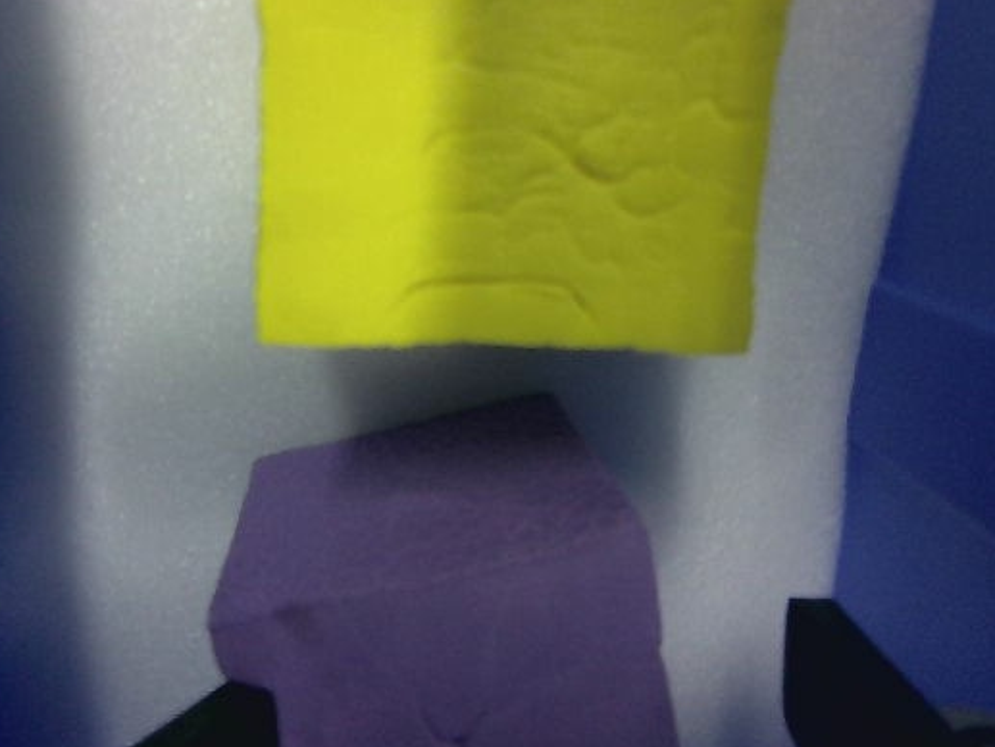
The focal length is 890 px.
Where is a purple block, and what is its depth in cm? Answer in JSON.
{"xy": [451, 593], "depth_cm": 11.9}
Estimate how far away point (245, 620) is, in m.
0.119
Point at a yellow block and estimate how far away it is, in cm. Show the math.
Location: (509, 110)
Opposite edges: (263, 89), (771, 99)
Size in the image = sqrt((771 - 263)**2 + (99 - 89)**2) = 508 px
Physical size ~ 5.7 cm
Depth = focal length * physical size / size in the image = 890 * 5.7 / 508 = 10.0 cm
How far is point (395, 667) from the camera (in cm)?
12.0
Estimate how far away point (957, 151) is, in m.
0.150
